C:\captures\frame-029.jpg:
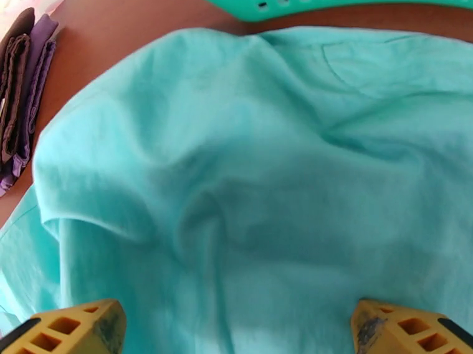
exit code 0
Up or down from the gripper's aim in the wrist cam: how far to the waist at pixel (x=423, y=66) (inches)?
Seen from the wrist camera, the waist at pixel (x=423, y=66) sits off the gripper axis vertically, at 3.6 inches up.

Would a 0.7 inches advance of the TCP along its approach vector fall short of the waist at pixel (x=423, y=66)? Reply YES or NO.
YES

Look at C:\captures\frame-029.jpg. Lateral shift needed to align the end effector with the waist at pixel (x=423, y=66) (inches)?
The horizontal offset in the image from the tool tip to the waist at pixel (x=423, y=66) is 3.0 inches right.

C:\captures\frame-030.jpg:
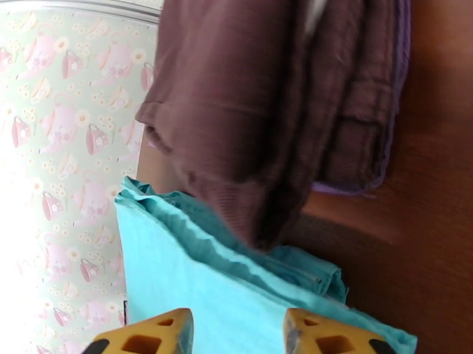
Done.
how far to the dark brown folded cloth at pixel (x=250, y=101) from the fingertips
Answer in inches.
Distance from the fingertips to the dark brown folded cloth at pixel (x=250, y=101): 2.9 inches.

